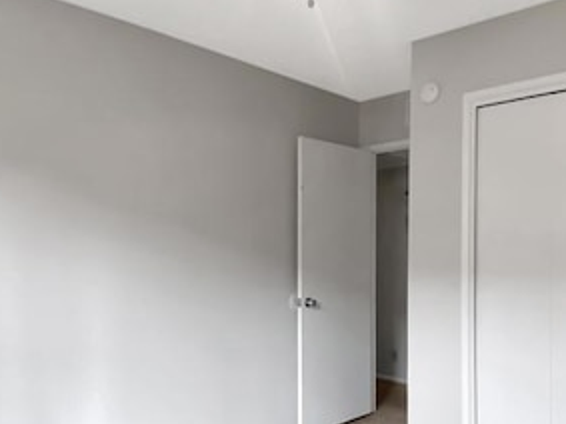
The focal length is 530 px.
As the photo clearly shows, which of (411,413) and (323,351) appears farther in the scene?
(323,351)

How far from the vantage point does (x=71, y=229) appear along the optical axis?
2.48m

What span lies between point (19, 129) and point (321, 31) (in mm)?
1452

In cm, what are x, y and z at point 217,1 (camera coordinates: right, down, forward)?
(-26, -89, 253)

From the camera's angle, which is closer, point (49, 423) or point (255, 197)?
point (49, 423)

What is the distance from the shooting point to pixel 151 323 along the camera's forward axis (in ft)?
8.77

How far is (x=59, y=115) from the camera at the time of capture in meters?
2.51

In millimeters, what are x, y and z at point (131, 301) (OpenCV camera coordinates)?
(-725, 456, 2620)

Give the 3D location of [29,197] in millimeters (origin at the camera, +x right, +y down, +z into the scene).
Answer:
(-1050, -34, 2385)

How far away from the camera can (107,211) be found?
260cm

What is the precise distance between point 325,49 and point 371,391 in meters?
2.35

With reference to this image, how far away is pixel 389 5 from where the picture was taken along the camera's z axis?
2.50m

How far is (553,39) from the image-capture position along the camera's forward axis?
235 cm

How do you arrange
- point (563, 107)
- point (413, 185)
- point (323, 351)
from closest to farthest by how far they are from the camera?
point (563, 107) → point (413, 185) → point (323, 351)

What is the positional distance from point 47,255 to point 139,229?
0.44 m

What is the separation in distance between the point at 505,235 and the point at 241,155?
5.07ft

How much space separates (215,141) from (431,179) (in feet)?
3.92

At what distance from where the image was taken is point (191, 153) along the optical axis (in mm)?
2937

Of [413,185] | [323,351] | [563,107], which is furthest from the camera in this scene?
[323,351]

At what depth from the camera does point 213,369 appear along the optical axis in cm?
288

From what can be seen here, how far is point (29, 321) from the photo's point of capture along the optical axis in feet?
7.60

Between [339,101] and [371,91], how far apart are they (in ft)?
0.78

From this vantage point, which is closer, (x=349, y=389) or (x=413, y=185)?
(x=413, y=185)
